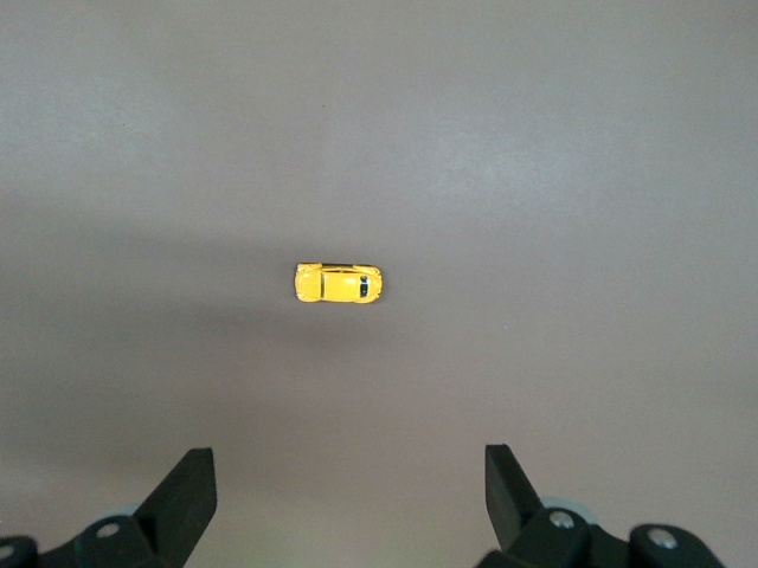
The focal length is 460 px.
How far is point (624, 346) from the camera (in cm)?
57.2
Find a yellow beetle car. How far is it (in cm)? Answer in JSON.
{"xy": [320, 283], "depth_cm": 53.4}
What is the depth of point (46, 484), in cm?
65.5
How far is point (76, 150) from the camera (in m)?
0.570
